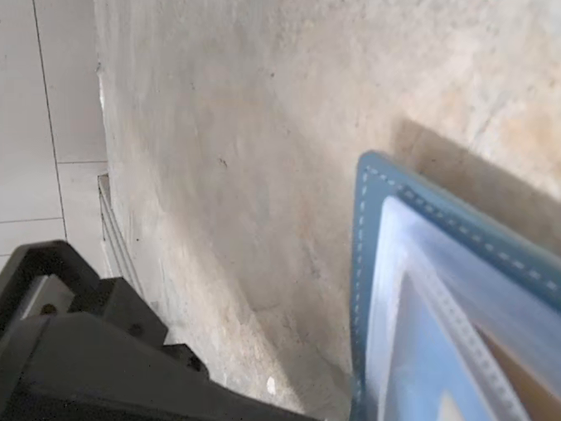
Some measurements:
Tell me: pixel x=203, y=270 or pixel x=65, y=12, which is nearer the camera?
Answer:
pixel x=203, y=270
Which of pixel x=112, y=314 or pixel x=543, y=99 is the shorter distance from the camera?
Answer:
pixel x=543, y=99
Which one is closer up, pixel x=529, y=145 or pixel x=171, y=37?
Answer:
pixel x=529, y=145
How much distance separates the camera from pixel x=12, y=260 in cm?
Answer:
16.9cm
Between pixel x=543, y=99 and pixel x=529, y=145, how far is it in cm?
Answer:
0.7cm
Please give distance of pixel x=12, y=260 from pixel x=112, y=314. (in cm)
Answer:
2.9cm
